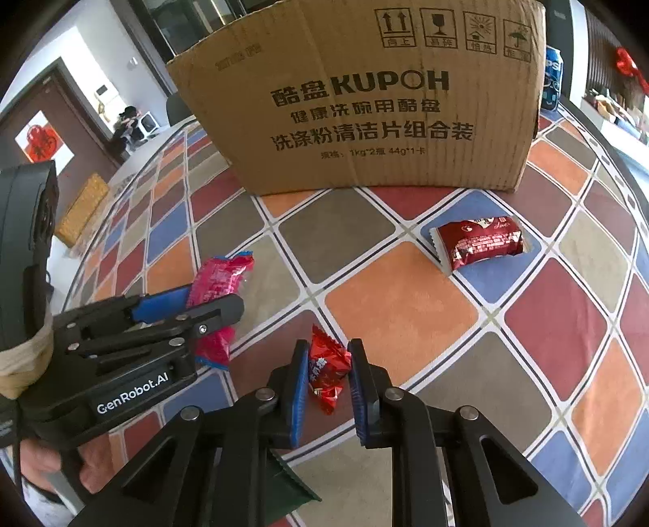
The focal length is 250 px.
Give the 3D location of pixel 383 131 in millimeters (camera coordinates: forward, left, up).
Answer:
(133, -34, 92)

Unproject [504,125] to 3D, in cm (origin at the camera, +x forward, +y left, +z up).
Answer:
(9.9, -10.5, 9.2)

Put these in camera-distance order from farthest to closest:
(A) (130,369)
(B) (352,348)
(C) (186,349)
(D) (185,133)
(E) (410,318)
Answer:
(D) (185,133)
(E) (410,318)
(B) (352,348)
(C) (186,349)
(A) (130,369)

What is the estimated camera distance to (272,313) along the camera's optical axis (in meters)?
0.155

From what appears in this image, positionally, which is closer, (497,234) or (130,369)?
(130,369)

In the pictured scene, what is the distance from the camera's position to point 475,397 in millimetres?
99

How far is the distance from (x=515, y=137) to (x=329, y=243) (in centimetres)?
14.7

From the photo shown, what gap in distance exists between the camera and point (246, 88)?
11.5 centimetres

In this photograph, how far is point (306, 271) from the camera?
0.162 meters

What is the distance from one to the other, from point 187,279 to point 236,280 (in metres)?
0.076

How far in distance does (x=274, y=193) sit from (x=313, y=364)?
158 millimetres

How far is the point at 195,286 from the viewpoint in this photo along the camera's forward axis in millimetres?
155

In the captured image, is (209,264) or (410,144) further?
(209,264)

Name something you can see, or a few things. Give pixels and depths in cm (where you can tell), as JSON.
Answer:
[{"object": "dark red snack packet", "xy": [478, 243], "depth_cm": 11.9}, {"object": "blue soda can", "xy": [552, 77]}, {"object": "pink packet", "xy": [220, 275], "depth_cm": 15.5}, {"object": "large cardboard box", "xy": [365, 101], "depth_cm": 11.6}, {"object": "small red candy", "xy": [329, 364], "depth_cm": 10.5}]

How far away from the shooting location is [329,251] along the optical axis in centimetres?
16.5

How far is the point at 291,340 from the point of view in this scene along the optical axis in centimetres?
14.2

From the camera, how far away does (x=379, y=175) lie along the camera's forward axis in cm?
16.9

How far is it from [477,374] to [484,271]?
61 millimetres
